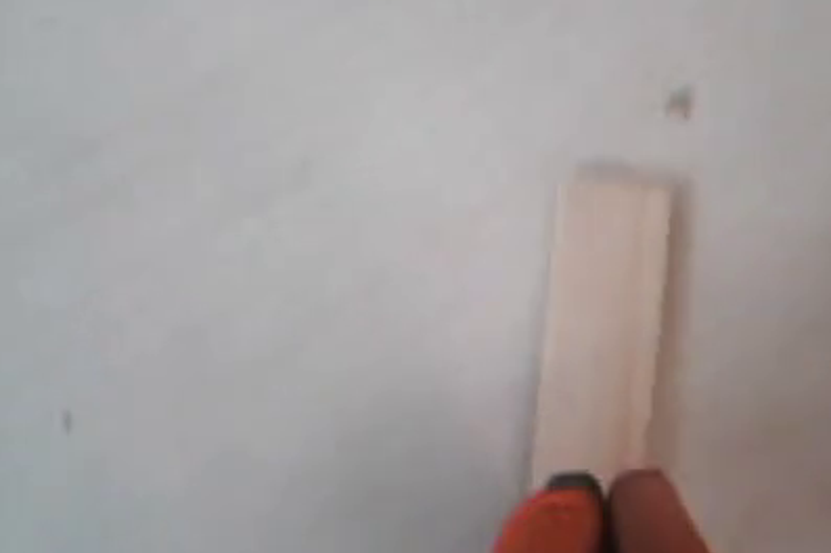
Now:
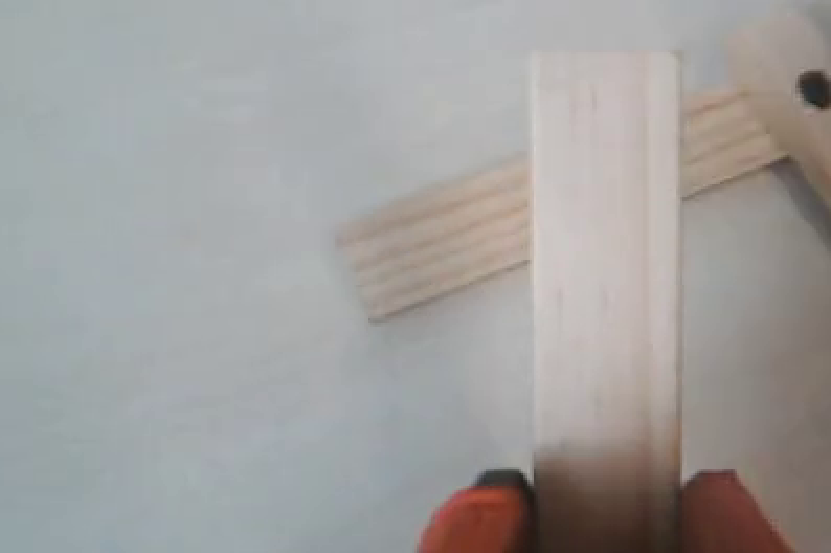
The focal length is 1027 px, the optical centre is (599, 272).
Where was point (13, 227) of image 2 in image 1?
out of view
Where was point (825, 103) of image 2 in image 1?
out of view
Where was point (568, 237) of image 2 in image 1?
moved
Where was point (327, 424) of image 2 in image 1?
out of view
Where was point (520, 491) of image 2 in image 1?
on the gripper
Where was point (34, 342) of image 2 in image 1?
out of view
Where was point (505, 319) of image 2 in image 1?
out of view
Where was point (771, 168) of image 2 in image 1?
out of view
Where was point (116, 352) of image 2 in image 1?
out of view
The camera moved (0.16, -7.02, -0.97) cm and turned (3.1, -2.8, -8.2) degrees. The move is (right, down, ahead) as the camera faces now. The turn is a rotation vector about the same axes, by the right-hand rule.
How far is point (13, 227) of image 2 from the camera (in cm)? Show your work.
Same point in image 1: out of view, so can't triangulate
Depth ≈ 16.8 cm
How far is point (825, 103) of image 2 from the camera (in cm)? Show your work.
Same point in image 1: out of view, so can't triangulate
Depth ≈ 19.7 cm
